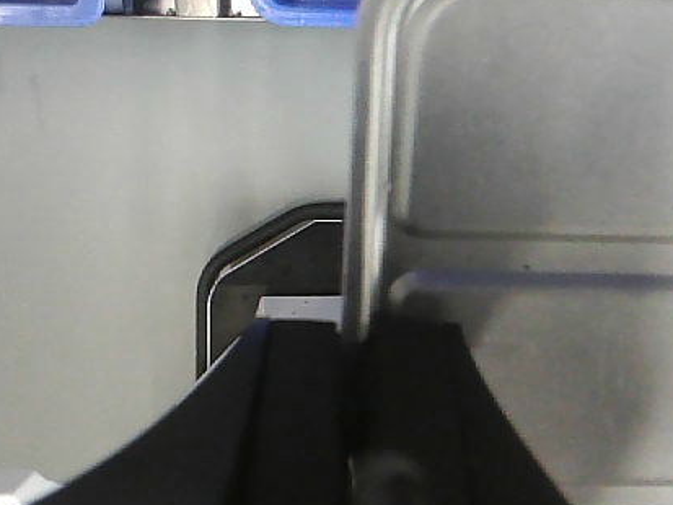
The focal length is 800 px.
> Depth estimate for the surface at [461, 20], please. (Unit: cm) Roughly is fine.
It's roughly 12 centimetres from the lens.
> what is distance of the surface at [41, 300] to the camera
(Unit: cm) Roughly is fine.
That's 106 centimetres.
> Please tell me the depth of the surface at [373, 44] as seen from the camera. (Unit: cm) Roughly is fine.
12 centimetres from the camera.
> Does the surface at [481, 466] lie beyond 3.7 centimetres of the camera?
Yes.
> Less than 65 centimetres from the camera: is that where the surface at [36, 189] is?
No.
